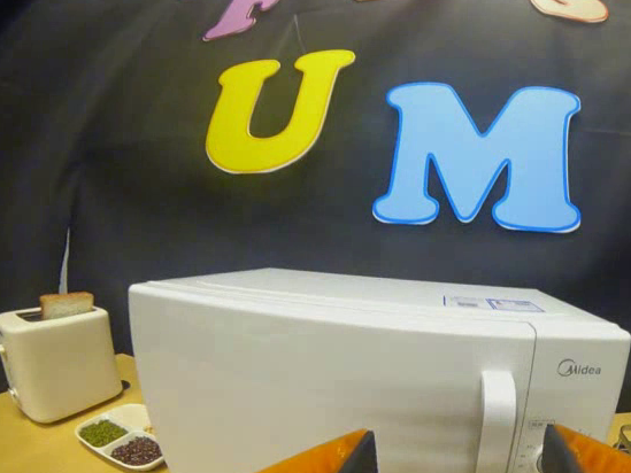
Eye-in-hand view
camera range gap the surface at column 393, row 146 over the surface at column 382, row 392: 40.3 cm
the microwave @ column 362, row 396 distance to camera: 22.0 cm
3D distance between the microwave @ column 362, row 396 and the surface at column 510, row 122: 55.4 cm
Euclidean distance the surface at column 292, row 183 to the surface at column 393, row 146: 19.1 cm
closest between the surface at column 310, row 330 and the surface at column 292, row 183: the surface at column 310, row 330
